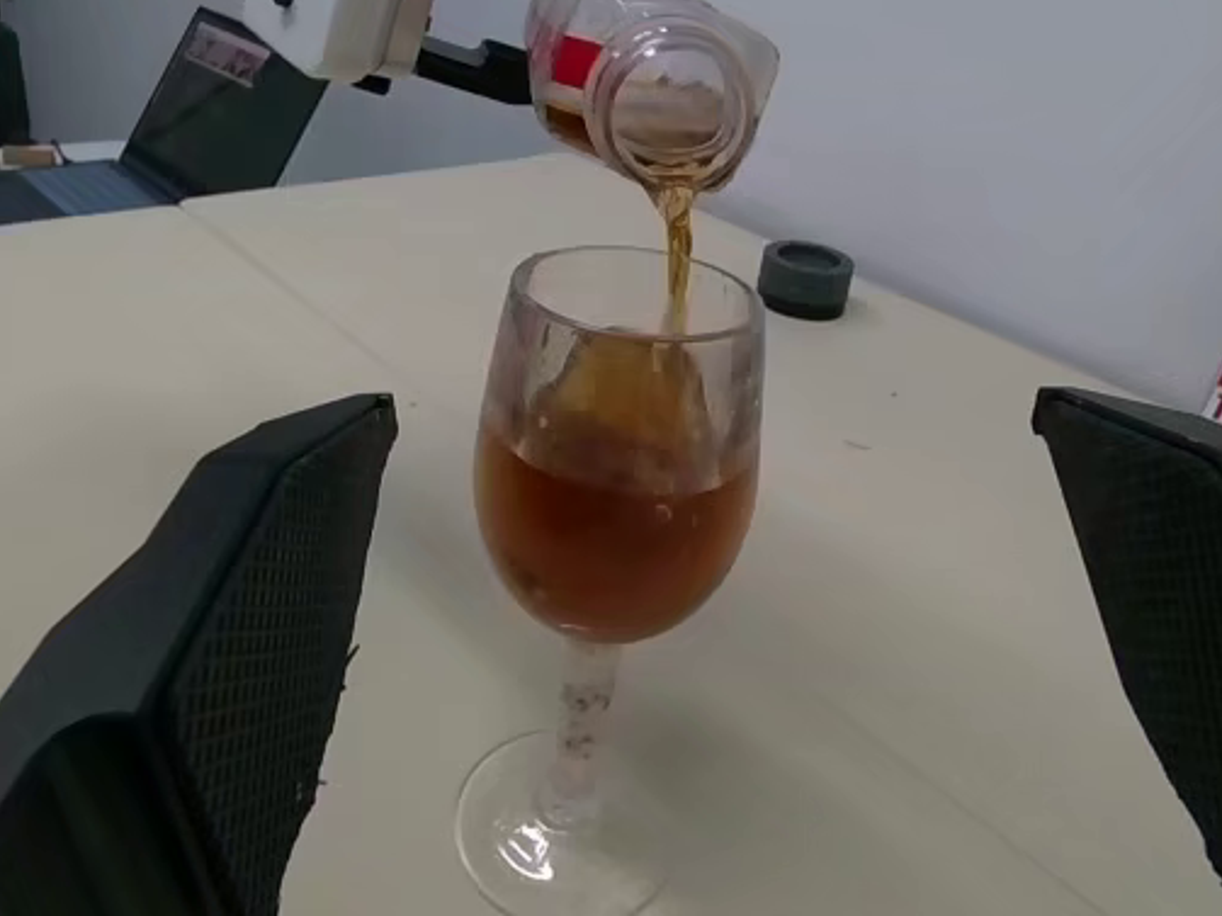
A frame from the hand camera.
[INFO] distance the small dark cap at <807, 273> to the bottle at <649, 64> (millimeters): 425
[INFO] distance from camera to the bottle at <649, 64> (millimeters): 210
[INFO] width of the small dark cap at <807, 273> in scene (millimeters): 59
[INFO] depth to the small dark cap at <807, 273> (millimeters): 619
